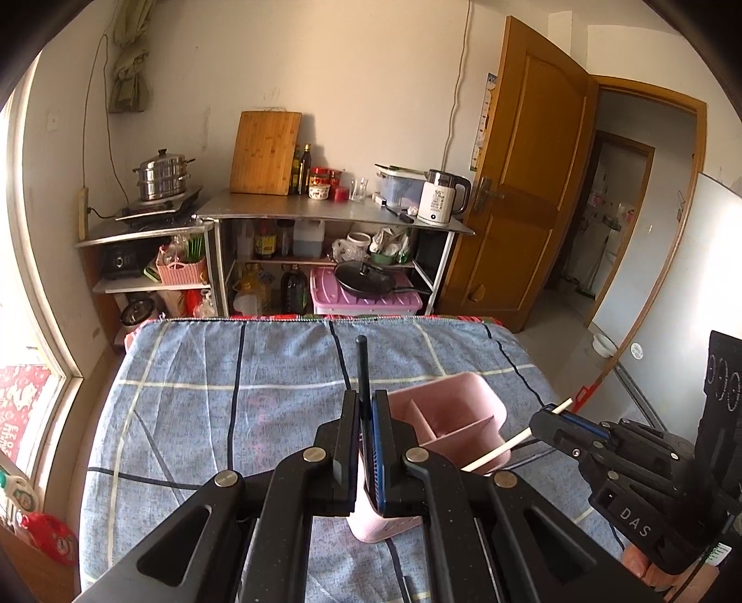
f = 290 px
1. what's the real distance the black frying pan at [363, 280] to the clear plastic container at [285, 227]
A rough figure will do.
Approx. 499mm
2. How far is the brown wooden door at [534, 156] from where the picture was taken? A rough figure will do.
Approx. 1109mm
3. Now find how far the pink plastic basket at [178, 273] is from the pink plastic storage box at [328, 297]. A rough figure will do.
Approx. 709mm
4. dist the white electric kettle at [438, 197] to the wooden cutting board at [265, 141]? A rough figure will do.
Approx. 874mm
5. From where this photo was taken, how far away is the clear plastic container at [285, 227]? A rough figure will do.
Approx. 1364mm
